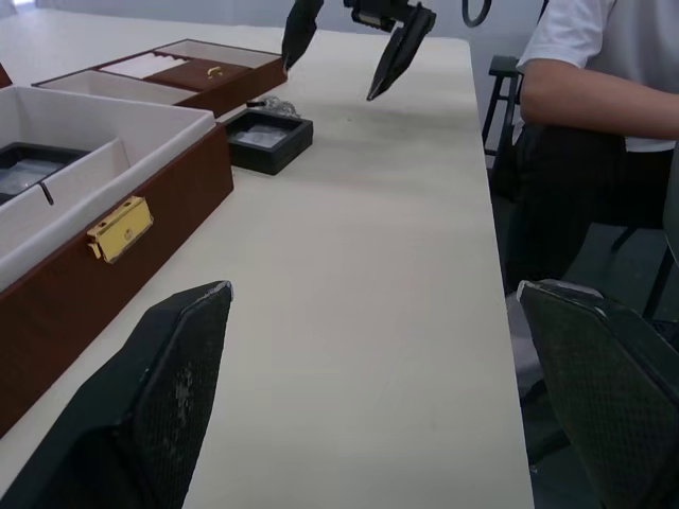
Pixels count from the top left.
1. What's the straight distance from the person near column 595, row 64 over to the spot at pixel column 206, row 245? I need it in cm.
73.9 centimeters.
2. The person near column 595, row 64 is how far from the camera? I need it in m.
0.689 meters.
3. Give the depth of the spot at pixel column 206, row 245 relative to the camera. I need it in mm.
258 millimeters.
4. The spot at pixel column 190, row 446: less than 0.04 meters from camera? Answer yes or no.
No.
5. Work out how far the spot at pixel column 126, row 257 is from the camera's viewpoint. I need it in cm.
20.8 centimeters.
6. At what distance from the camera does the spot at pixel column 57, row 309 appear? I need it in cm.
17.4 centimeters.
